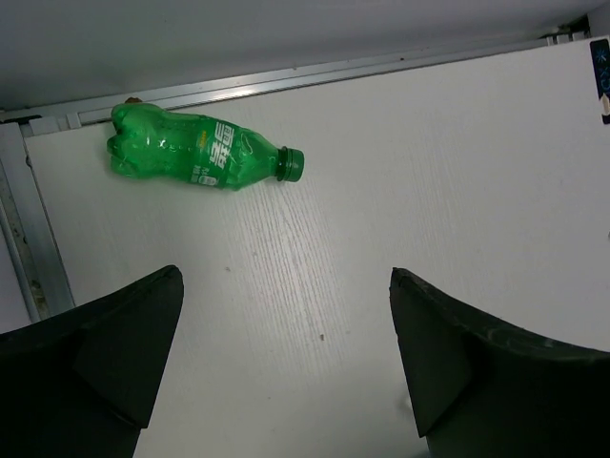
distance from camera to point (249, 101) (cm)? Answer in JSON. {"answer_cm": 35.9}
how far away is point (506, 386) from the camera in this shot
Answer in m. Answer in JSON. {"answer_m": 0.065}
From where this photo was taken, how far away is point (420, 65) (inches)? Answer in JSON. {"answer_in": 16.5}
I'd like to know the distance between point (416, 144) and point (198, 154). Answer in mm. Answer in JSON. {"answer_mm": 244}
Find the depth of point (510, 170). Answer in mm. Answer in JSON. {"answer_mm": 450}
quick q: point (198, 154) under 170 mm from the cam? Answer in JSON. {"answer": false}
